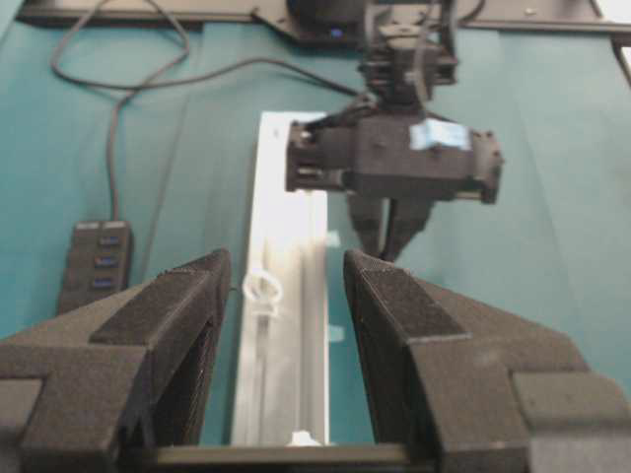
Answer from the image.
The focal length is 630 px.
Give me the depth of the spot at pixel 218,197.
(1) 55.4 centimetres (2) 26.0 centimetres (3) 252.0 centimetres (4) 118.1 centimetres

1

Depth of the spot at pixel 214,203 from the viewer?
(1) 54.9 centimetres (2) 184.4 centimetres (3) 100.6 centimetres (4) 337.9 centimetres

1

What is the Euclidean distance between the spot at pixel 214,203 and the spot at pixel 218,197?

0.8 centimetres

How far does the spot at pixel 205,159 lie from the point of view of this shot?
(1) 118.5 centimetres (2) 58.6 centimetres

2

What's the camera depth reading for the spot at pixel 126,316?
(1) 4.6 centimetres (2) 2.2 centimetres (3) 9.6 centimetres

3

farther from camera: the spot at pixel 149,229 or the spot at pixel 255,69?
(1) the spot at pixel 149,229 (2) the spot at pixel 255,69

2

What distance separates the spot at pixel 105,425 from the camera?
(1) 21.0 centimetres (2) 14.5 centimetres (3) 6.9 centimetres (4) 10.0 centimetres

3

